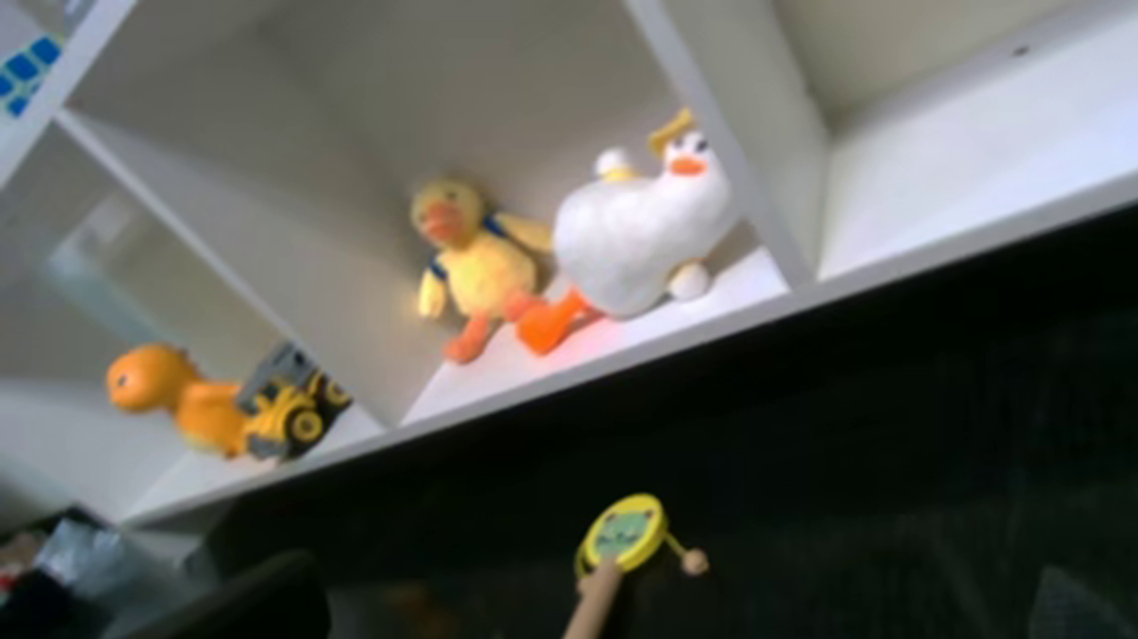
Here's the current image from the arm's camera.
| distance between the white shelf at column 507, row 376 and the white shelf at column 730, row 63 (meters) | 0.227 |
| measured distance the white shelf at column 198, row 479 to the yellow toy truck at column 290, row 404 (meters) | 0.265 |
